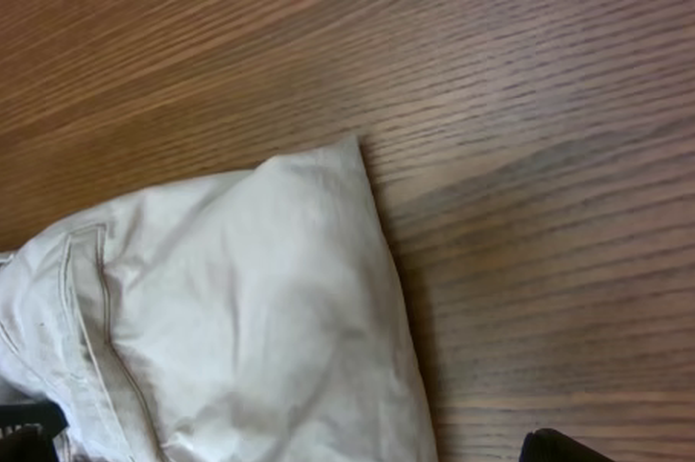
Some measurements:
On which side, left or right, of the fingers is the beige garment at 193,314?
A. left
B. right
A. left
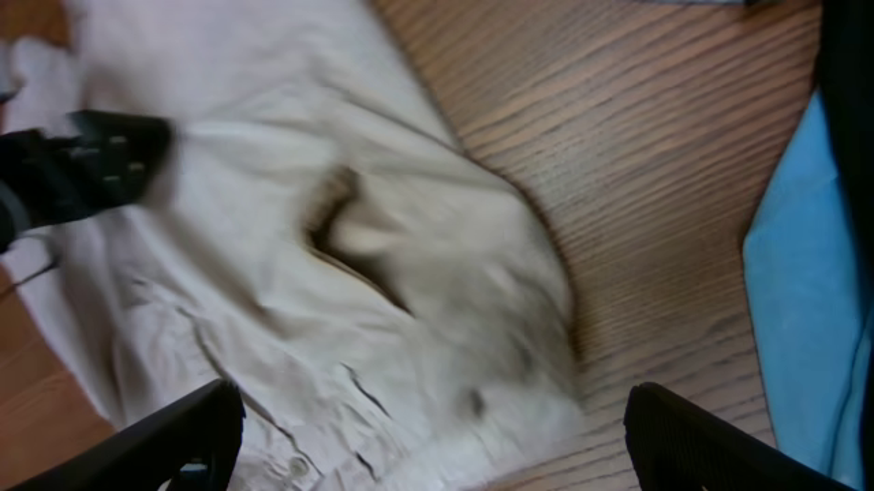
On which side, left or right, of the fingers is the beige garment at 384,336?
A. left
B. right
A. left
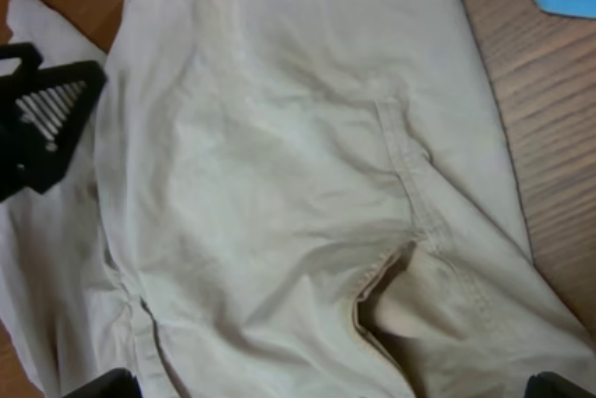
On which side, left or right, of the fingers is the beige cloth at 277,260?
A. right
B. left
B. left
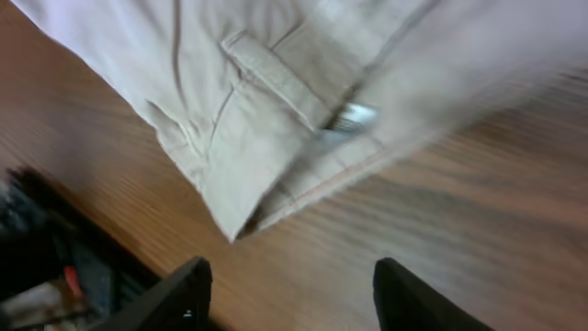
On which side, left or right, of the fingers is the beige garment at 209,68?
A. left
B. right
A. left
